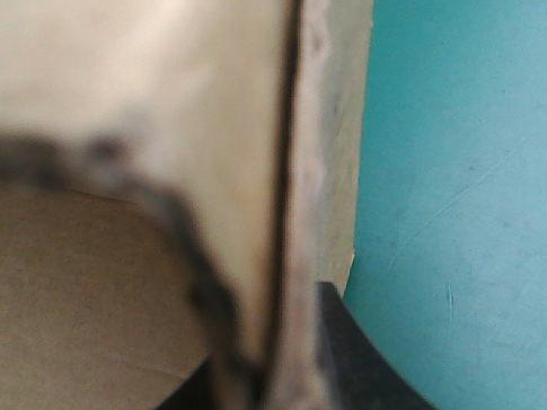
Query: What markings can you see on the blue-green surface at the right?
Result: Thin, faint scratches
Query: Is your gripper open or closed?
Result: I can't tell for sure, because a blurry object close to the camera blocks much of the view.
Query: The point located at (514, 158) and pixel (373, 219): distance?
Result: 6.6 cm
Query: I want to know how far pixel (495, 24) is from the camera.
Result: 26.2 cm
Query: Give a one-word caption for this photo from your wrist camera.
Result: Closeup
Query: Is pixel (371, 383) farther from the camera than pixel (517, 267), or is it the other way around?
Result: pixel (517, 267)
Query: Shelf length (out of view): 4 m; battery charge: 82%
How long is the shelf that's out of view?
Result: The shelf is 4 m long.
